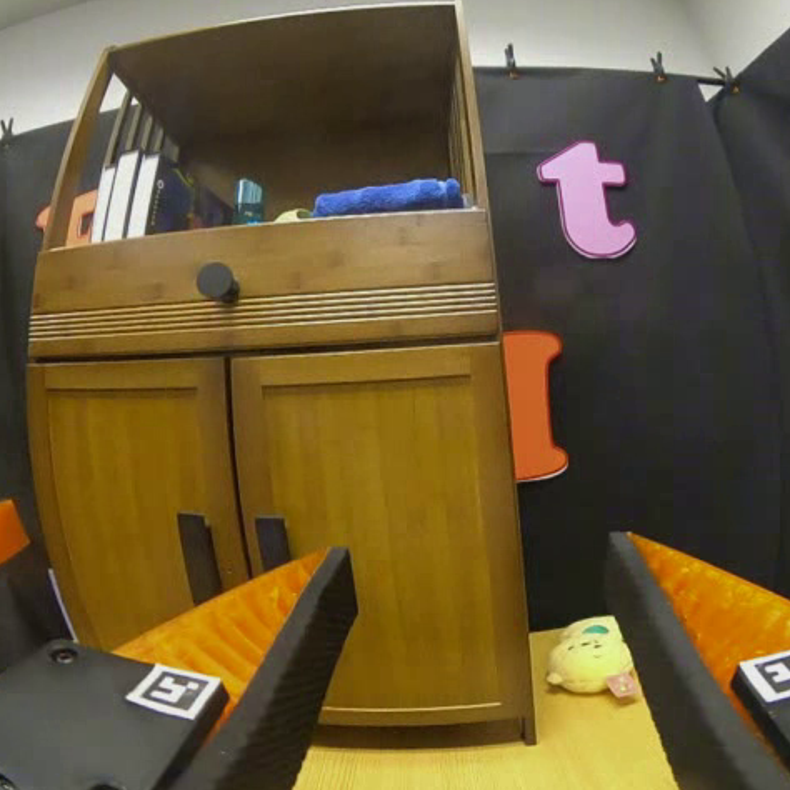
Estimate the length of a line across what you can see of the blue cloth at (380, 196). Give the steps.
Physical span ≈ 17.9 cm
Opposite edges: (315, 201), (461, 192)
Apparent span = √((461 − 315)² + (201 − 192)²) = 146 px
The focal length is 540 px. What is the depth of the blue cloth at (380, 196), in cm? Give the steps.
Depth = focal length × physical span / apparent span = 540 × 17.9 / 146 = 66.2 cm
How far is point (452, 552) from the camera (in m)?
0.497
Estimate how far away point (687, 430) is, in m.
0.964
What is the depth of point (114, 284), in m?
0.544
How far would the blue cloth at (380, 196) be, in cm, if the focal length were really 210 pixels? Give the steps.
Depth = focal length × physical span / apparent span = 210 × 17.9 / 146 = 25.7 cm
